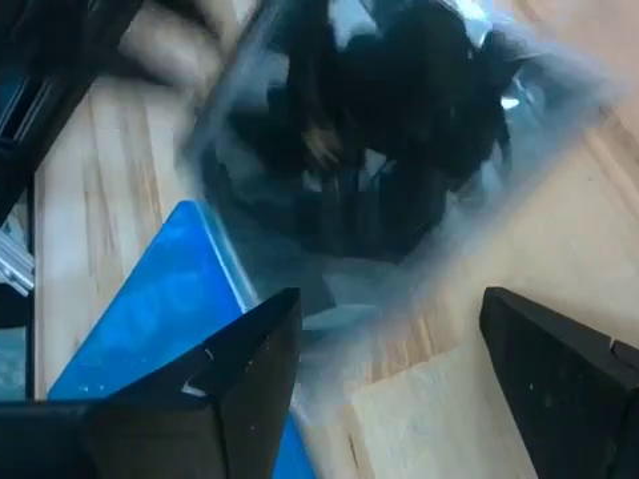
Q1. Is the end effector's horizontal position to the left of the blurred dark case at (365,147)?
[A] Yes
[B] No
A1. [B]

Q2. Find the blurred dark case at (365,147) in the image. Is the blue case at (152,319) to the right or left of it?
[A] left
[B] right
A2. [A]

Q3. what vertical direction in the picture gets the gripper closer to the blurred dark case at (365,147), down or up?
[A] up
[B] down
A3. [A]

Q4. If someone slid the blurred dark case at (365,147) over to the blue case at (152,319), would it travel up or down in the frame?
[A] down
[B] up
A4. [A]

